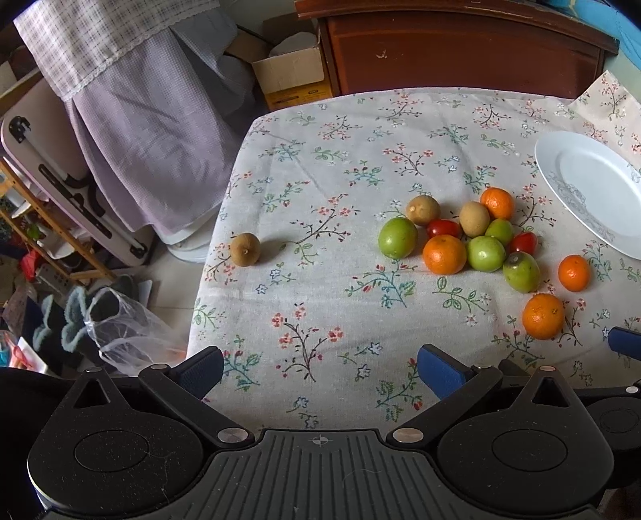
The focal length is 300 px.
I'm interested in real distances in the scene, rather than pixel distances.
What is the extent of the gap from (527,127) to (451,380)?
375 mm

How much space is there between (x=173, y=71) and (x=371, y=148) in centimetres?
36.0

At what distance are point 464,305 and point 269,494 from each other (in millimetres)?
197

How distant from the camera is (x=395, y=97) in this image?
360 millimetres

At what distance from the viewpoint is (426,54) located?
30.6 centimetres

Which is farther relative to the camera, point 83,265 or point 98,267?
point 83,265

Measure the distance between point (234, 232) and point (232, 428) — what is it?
241mm

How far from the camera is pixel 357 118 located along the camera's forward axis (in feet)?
1.17

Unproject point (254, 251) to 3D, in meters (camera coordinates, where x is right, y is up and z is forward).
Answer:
(-0.057, 0.021, 0.250)

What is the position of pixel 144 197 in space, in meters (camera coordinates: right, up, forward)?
(-0.347, 0.155, 0.498)

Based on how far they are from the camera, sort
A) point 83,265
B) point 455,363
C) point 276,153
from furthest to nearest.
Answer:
point 83,265 > point 276,153 > point 455,363

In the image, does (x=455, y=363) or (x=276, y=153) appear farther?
(x=276, y=153)

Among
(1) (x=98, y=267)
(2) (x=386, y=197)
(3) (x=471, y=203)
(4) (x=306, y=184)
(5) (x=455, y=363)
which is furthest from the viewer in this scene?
(1) (x=98, y=267)

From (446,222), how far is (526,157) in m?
0.17

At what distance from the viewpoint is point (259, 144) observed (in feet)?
1.18

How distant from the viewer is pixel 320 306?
8.92 inches

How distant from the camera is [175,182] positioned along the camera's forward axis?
20.51 inches

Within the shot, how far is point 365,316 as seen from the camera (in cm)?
21.6

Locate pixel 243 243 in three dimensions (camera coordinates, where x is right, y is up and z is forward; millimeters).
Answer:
(-66, 28, 244)

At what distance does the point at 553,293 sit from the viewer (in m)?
0.19

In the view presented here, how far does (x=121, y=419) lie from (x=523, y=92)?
554mm

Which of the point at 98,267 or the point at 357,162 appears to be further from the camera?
the point at 98,267

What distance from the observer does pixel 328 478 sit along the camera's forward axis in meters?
0.05
